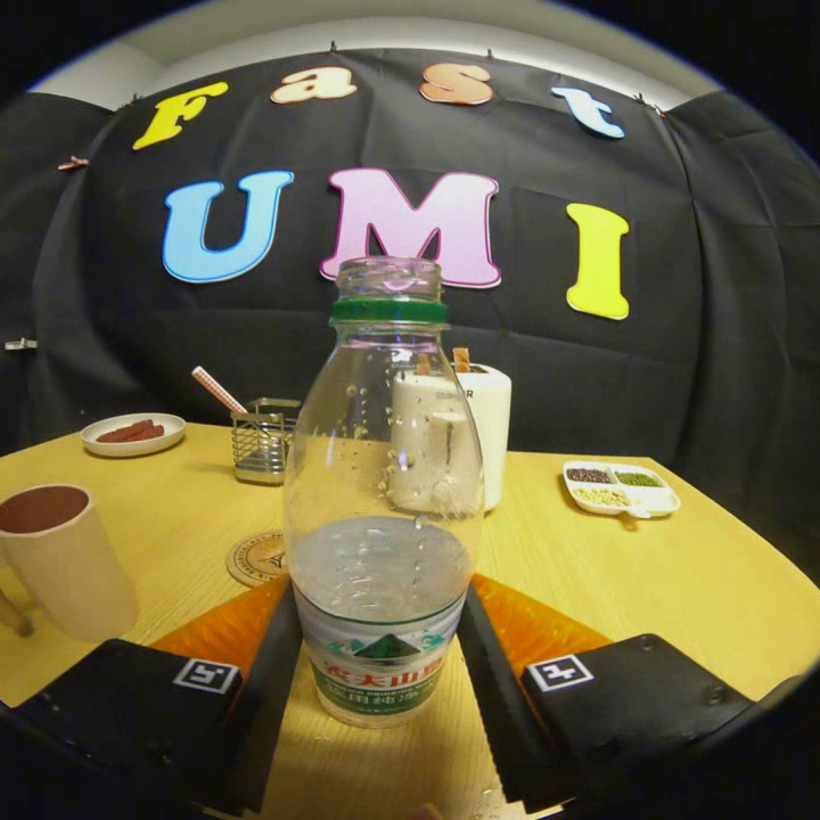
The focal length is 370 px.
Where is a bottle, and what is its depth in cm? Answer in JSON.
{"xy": [385, 462], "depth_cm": 9.0}
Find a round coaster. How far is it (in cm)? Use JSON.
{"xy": [259, 556], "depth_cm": 25.2}
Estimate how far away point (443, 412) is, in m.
0.093
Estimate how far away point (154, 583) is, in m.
0.217
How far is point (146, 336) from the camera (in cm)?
72.7
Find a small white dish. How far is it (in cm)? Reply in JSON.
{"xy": [653, 502], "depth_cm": 34.4}
